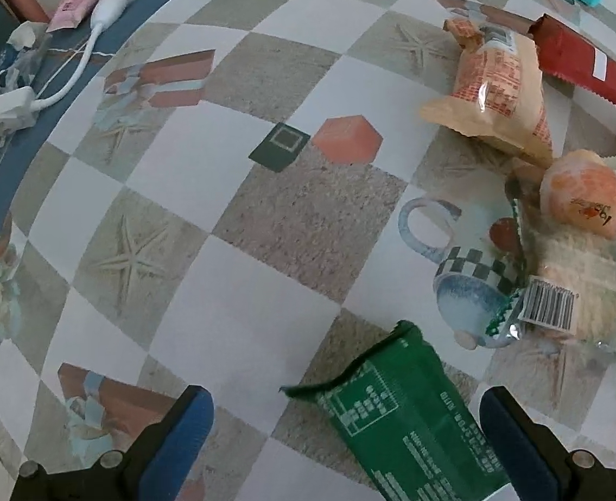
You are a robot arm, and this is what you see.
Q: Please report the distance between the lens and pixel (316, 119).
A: 0.157m
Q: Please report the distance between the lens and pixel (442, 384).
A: 0.096m
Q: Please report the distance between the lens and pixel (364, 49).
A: 0.169m
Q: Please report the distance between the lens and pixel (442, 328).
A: 0.125m
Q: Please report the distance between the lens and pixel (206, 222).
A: 0.149m
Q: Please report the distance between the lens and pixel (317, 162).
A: 0.150m
